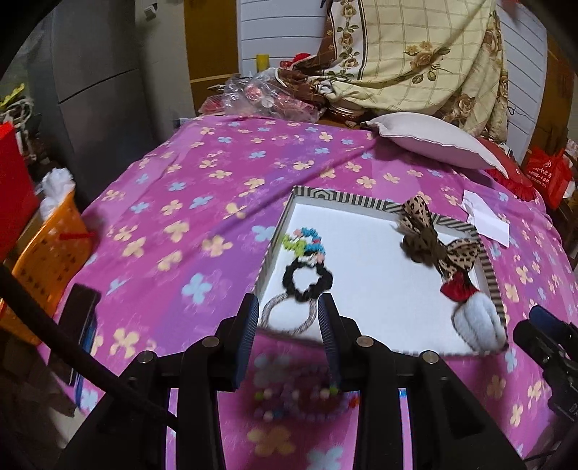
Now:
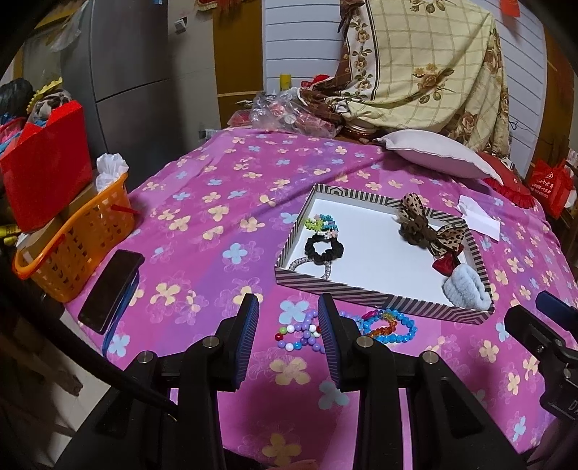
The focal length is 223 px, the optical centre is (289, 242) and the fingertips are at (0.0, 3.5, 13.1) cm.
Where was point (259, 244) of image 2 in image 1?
[225, 274]
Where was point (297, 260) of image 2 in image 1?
[272, 299]
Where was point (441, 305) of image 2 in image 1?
[454, 354]
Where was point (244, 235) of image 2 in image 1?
[207, 262]
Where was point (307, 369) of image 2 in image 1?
[291, 438]
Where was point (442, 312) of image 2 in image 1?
[452, 358]
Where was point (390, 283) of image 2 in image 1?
[393, 323]
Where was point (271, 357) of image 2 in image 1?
[248, 427]
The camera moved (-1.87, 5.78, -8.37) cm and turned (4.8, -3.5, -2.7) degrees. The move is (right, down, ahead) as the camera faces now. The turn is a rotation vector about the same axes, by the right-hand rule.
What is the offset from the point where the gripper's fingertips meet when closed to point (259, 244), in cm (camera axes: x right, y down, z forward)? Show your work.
In image 1: (225, 274)
Lens distortion: small
Without the rotation = (225, 274) rotated by (-4.8, 3.5, 2.7) degrees = (237, 290)
Parallax in y = 290 - 244 = 46 px
Pixels from centre = 290 - 242 = 48 px
Depth = (focal length · move down - pixels from centre · move ahead) / parallax = (223 · 5.78 - 48 · (-8.37)) / 46 = (1288.94 - (-401.76)) / 46 = 1690.7 / 46 = 36.8 cm
Right of the camera = (x - centre x) · depth / focal length = (259 - 289) · 36.8 / 223 = -5.0 cm
Down from the camera = (y - centre y) · depth / focal length = (244 - 242) · 36.8 / 223 = 0.3 cm
Offset = (right, down, depth) - fingertips = (-5.0, 0.3, 36.8) - (0.0, 3.5, 13.1) = (-5.0, -3.2, 23.7) cm
Between the fingers? no
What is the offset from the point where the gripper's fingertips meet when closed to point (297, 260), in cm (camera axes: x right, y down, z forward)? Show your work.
In image 1: (272, 299)
Lens distortion: small
Without the rotation = (272, 299) rotated by (-4.8, 3.5, 2.7) degrees = (282, 319)
Parallax in y = 319 - 260 = 59 px
Pixels from centre = 319 - 242 = 77 px
Depth = (focal length · move down - pixels from centre · move ahead) / parallax = (223 · 5.78 - 77 · (-8.37)) / 59 = (1288.94 - (-644.49)) / 59 = 1933.43 / 59 = 32.8 cm
Right of the camera = (x - centre x) · depth / focal length = (297 - 289) · 32.8 / 223 = 1.2 cm
Down from the camera = (y - centre y) · depth / focal length = (260 - 242) · 32.8 / 223 = 2.6 cm
Offset = (right, down, depth) - fingertips = (1.2, 2.6, 32.8) - (0.0, 3.5, 13.1) = (1.2, -0.9, 19.7) cm
Between the fingers? no
